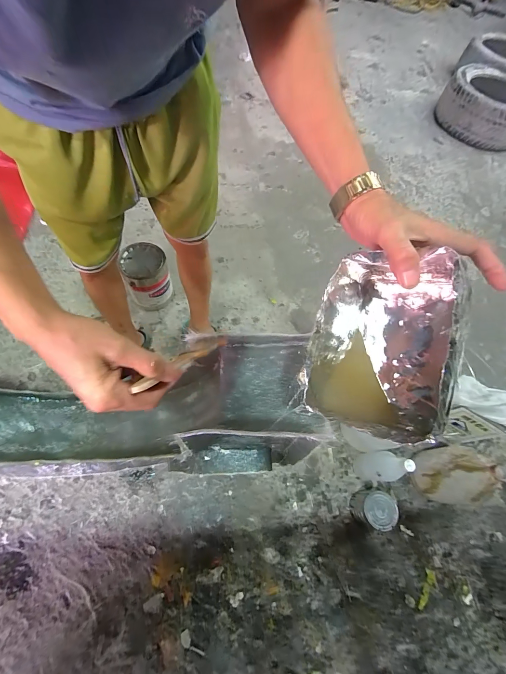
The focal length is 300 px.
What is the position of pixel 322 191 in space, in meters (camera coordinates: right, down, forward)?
(0.356, -0.751, 1.523)

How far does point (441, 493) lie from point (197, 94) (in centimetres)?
115.1

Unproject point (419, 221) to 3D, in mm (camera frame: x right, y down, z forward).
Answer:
(152, -106, 271)

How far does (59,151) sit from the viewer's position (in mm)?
460

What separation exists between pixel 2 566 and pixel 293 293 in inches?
48.47

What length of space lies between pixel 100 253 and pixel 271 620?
1.009 m

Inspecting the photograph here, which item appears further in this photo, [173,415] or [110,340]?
[173,415]

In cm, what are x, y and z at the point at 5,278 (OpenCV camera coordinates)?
(-19.9, -4.8, 23.8)

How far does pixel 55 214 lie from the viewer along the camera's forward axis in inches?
21.45

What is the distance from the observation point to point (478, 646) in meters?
0.787

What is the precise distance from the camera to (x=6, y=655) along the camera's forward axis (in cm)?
68.1

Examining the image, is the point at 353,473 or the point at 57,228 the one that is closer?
the point at 57,228

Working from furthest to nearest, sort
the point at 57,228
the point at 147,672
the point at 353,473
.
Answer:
the point at 353,473 > the point at 147,672 > the point at 57,228

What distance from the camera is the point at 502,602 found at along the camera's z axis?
2.827 ft

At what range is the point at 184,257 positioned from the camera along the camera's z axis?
0.838 meters

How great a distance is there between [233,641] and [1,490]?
744 millimetres

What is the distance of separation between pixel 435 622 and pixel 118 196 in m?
1.314

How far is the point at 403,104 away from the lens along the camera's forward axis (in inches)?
83.37

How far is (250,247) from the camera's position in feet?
4.456

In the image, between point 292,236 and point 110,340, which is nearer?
point 110,340

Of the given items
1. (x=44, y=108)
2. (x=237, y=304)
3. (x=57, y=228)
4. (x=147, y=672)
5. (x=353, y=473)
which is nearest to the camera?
(x=44, y=108)

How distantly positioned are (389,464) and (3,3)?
3.206 feet

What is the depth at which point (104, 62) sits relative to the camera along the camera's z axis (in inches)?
8.73
